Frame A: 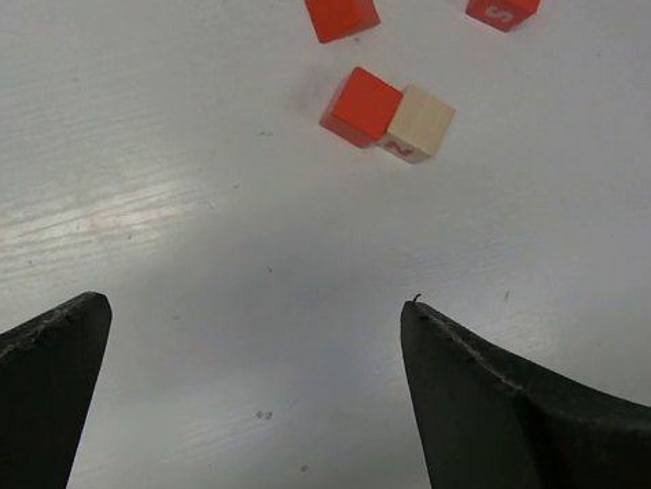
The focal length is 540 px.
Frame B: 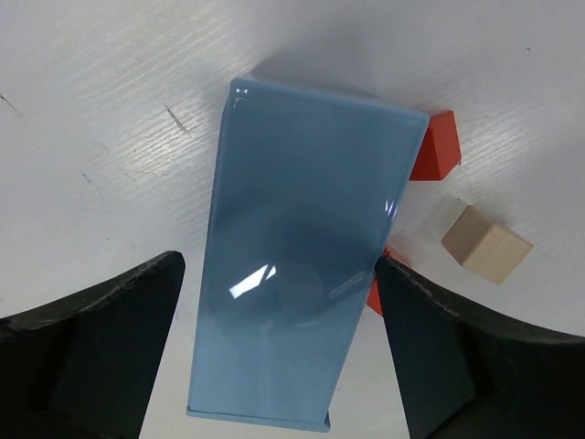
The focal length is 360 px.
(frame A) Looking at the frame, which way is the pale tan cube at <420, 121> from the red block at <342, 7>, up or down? down
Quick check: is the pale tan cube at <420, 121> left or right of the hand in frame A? right
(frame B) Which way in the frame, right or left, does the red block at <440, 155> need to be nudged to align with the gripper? left
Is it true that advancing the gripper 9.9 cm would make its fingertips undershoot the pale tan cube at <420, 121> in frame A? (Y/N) Y
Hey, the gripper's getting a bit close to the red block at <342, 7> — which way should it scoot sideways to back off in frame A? left
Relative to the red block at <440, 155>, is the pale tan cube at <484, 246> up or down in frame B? down
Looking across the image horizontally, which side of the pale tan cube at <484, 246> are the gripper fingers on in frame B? left
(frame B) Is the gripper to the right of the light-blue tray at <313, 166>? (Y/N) N
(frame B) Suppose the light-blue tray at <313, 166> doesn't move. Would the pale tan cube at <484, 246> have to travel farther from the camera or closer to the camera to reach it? closer
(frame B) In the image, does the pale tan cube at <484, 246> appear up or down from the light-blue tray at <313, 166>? down
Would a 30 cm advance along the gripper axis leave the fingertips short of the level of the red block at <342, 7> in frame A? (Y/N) N
